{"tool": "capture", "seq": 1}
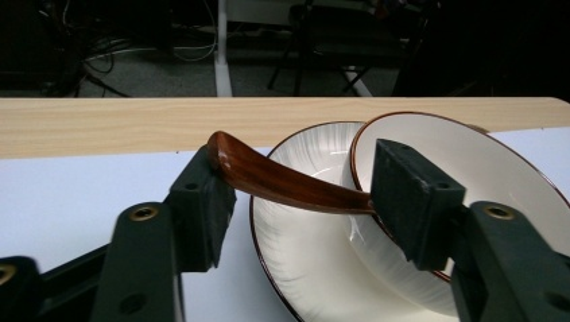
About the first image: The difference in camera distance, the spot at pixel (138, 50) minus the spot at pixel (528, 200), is 137 centimeters.
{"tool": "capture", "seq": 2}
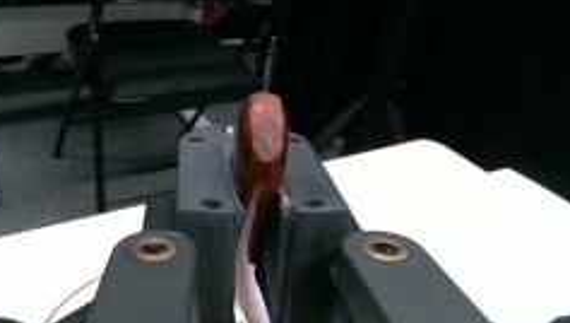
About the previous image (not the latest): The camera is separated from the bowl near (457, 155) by 18 centimeters.
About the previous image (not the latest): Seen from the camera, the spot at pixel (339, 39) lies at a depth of 98 centimeters.
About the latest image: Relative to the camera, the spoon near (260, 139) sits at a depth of 9 centimeters.
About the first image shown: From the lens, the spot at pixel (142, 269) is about 6 centimeters away.
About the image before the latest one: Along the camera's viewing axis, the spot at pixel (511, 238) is 6 centimeters out.
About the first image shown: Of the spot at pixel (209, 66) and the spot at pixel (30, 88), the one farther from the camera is the spot at pixel (209, 66).
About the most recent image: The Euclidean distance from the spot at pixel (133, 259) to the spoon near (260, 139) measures 3 centimeters.
